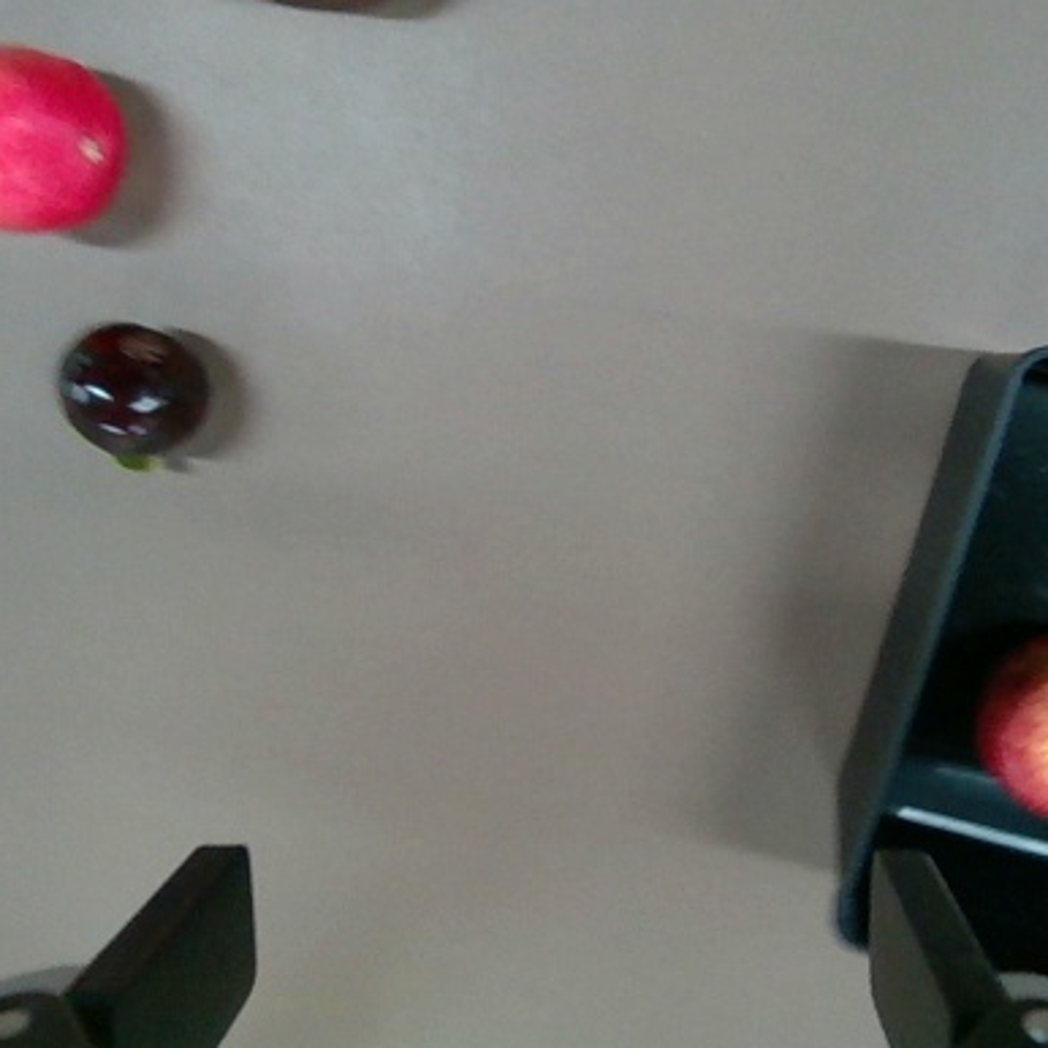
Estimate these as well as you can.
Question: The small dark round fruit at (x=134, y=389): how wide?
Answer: 6 cm

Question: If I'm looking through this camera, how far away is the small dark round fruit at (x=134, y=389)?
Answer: 44 cm

